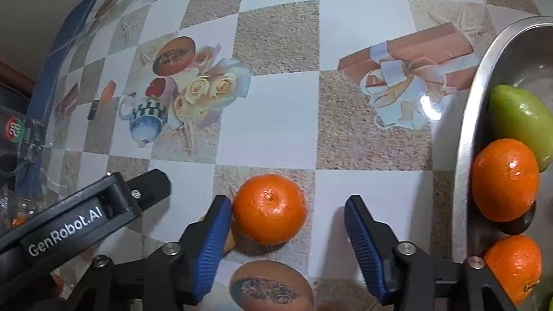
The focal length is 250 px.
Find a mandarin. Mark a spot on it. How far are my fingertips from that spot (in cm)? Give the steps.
Where the fingertips would meet: at (287, 205), depth ≈ 12.9 cm
Mandarin: at (269, 208), depth ≈ 11.5 cm
Ahead = object depth - fingertip depth = 11.5 - 12.9 = -1.4 cm
Right of the fingertips ≈ -0.8 cm
Down from the fingertips ≈ -0.2 cm
Total distance = sqrt(ahead^2 + right^2 + down^2) = sqrt((-1.4)^2 + (-0.8)^2 + (-0.2)^2) = 1.6 cm
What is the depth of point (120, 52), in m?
0.242
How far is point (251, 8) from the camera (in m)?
0.188
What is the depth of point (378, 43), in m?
0.147
